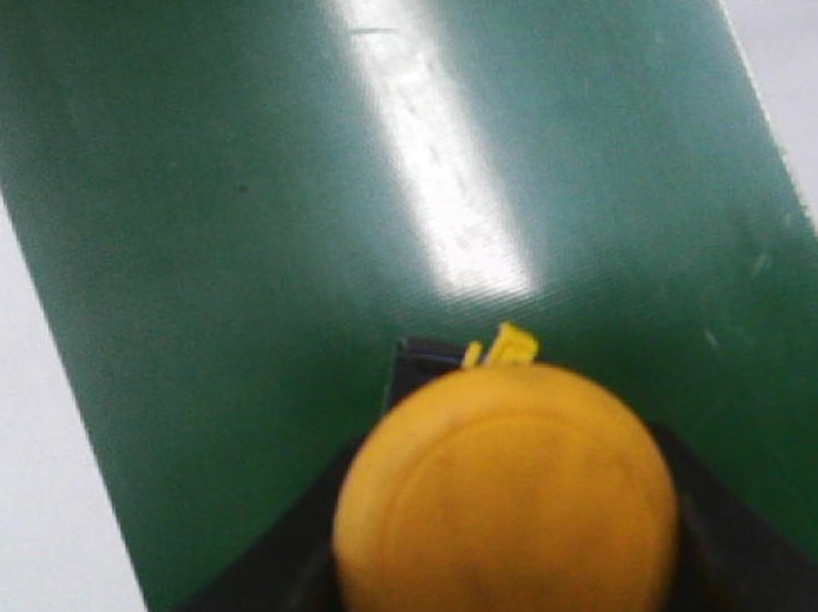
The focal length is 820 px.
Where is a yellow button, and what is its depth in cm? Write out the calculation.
Pixel: (504, 539)
Endpoints: (335, 527), (676, 527)
Apparent size = 676 − 335 = 341 px
Actual size ≈ 3.7 cm
Depth = focal length × actual size / apparent size = 820 × 3.7 / 341 = 8.9 cm
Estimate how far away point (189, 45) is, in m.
0.17
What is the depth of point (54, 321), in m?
0.16
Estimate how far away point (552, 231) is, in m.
0.16
